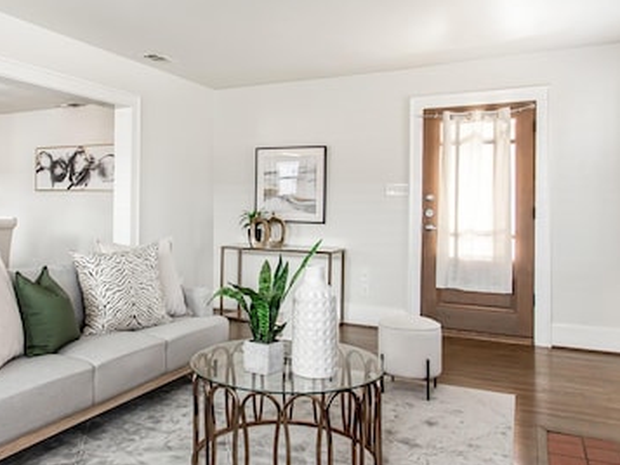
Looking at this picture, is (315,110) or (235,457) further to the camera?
(315,110)

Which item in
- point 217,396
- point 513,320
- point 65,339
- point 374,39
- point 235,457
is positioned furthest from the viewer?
point 513,320

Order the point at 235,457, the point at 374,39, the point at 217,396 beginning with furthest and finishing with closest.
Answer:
the point at 374,39
the point at 217,396
the point at 235,457

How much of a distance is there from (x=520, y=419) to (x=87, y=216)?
17.0ft

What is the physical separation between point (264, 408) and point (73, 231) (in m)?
4.43

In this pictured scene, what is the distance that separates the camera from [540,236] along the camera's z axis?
4.86m

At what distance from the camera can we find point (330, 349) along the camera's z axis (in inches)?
92.0

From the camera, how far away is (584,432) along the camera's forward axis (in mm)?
3050

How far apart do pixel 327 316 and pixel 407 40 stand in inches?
108

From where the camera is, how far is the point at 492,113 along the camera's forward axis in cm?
496

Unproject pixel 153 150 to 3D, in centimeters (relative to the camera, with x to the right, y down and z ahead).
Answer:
(-145, -76, 501)

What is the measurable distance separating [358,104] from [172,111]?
1.80 m

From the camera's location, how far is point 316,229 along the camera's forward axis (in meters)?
5.67

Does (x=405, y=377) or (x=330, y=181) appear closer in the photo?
(x=405, y=377)

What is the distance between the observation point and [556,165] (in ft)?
15.8

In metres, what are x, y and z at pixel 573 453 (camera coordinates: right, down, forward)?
(1.19, 1.01, 2.78)

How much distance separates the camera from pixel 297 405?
10.8ft

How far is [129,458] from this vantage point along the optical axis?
2.46m

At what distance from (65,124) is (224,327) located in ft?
14.5

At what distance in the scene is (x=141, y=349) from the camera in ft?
9.41

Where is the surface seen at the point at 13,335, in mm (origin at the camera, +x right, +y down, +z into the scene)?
(-1342, 468, 2410)

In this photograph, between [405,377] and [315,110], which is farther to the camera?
[315,110]

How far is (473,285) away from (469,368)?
3.57 ft
